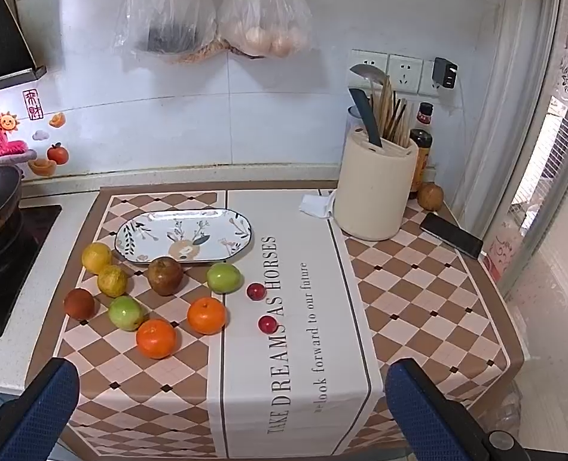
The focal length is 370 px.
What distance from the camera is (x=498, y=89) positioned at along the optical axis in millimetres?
704

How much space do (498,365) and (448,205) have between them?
525mm

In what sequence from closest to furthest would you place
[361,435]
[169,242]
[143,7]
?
[143,7] < [361,435] < [169,242]

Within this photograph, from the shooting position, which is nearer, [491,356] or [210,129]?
[491,356]

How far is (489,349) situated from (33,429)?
0.705 m

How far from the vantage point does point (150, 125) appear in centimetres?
80.6

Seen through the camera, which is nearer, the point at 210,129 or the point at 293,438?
the point at 293,438

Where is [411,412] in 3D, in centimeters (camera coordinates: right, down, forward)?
(3.8, 5.1, 9.2)

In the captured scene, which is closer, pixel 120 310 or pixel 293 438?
pixel 120 310

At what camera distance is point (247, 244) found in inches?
29.73

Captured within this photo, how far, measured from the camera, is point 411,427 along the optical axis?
90 mm

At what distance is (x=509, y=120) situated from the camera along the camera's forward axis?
719 millimetres

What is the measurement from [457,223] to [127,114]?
843mm

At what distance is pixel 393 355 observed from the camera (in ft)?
1.895

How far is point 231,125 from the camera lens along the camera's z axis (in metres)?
0.837

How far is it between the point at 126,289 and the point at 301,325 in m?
0.330

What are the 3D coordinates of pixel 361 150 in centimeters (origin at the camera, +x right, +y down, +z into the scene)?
(14.9, -15.2, 68.3)

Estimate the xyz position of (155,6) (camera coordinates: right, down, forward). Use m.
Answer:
(-0.206, -0.397, 0.530)

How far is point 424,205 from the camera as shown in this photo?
0.887 m

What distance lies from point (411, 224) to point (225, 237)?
43.2 centimetres

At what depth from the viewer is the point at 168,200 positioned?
85.9cm

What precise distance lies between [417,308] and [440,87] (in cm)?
53.7

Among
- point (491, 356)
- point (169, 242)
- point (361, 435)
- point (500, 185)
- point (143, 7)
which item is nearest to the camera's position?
point (143, 7)
